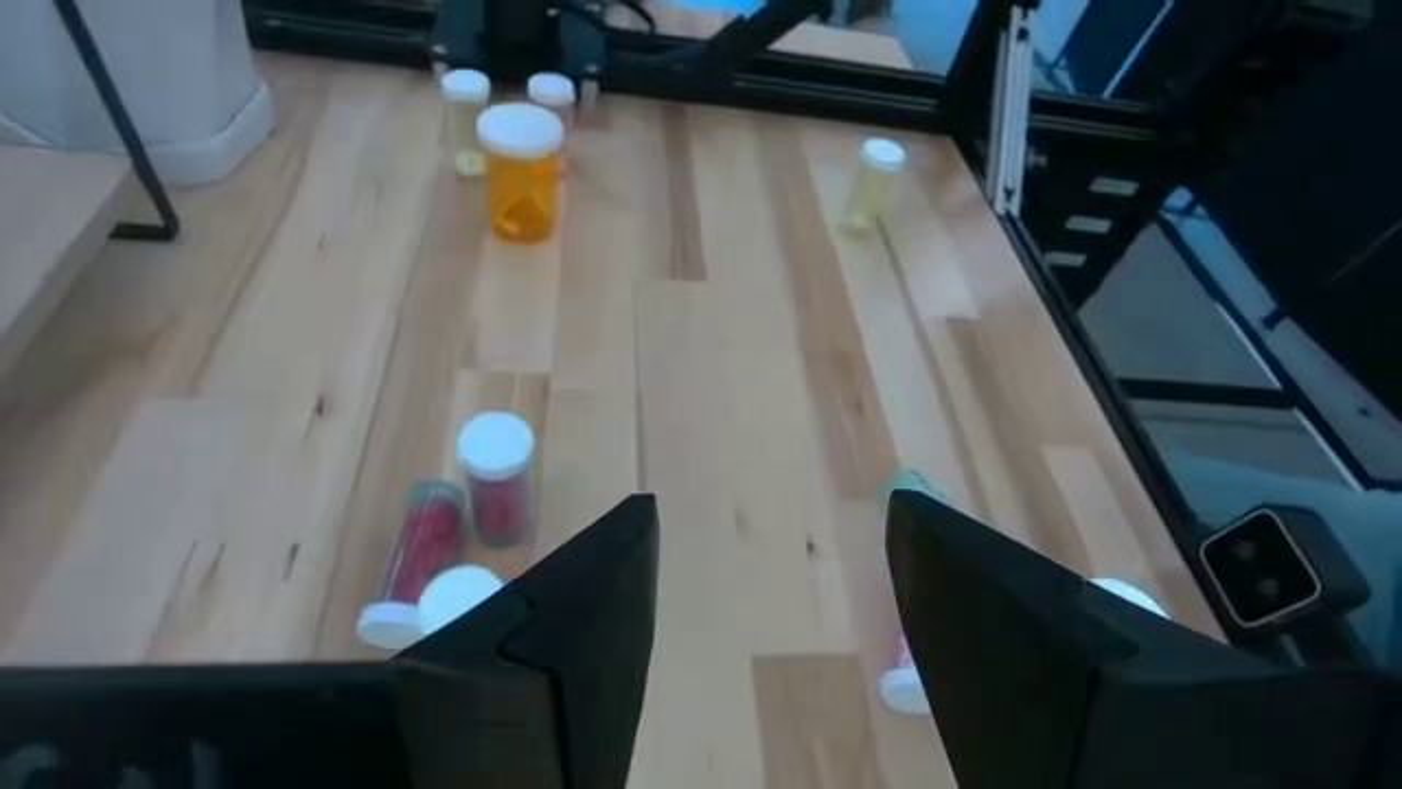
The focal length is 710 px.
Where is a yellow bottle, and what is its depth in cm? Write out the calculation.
Position in the image: (518, 128)
Opposite edges: (521, 104), (521, 242)
Apparent size = 242 - 104 = 138 px
Real size: about 7.6 cm
Distance from the camera = focal length * real size / apparent size = 710 * 7.6 / 138 = 39.1 cm
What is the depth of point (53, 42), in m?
0.33
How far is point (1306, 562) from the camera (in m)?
0.30
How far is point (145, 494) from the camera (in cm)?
28.3
